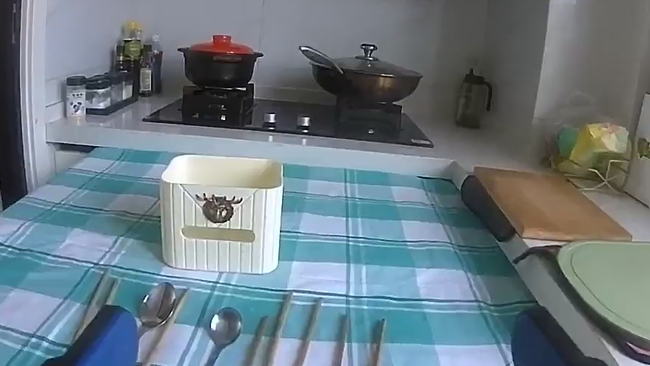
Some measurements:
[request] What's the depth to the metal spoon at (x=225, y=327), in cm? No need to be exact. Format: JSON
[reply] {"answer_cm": 47}
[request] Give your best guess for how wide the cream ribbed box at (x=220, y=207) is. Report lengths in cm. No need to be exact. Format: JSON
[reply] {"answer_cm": 16}
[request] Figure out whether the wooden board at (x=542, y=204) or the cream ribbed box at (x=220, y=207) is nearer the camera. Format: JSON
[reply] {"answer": "cream ribbed box"}
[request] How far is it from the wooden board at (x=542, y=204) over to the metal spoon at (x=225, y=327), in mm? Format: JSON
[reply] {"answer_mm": 579}
